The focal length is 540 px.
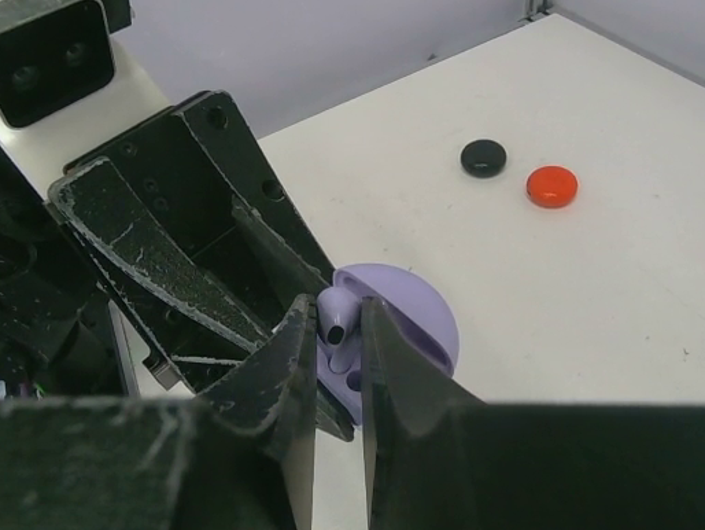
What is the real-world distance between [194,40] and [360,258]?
354mm

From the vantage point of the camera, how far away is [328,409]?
0.529 ft

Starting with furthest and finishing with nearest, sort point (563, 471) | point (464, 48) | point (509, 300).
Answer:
point (464, 48) > point (509, 300) > point (563, 471)

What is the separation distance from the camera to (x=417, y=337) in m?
0.15

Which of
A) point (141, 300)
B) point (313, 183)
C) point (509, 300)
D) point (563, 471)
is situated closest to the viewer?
point (563, 471)

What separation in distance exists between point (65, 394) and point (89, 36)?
1.203ft

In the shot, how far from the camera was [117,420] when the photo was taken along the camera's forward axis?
34 millimetres

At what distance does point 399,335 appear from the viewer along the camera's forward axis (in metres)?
0.11

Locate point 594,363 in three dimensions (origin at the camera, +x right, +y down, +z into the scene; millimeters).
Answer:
(193, 78, 429)

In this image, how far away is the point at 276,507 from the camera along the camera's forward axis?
2.39 inches

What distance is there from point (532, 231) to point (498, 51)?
13.17 inches

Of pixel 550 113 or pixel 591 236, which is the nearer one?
pixel 591 236

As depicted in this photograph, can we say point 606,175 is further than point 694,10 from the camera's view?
No

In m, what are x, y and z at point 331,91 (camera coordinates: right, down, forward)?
(-0.032, -0.258, 0.783)

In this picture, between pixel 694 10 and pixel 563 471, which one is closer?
pixel 563 471

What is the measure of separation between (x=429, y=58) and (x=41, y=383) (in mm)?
685

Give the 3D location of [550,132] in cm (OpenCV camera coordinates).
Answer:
(22.7, -15.2, 60.7)

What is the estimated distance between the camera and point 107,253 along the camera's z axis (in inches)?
6.62

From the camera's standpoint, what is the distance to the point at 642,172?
54.8 centimetres

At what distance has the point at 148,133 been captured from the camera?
18.8 centimetres

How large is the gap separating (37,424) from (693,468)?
41 millimetres

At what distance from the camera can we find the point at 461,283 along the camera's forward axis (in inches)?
19.50

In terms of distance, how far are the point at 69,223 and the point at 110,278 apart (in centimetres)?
2.4
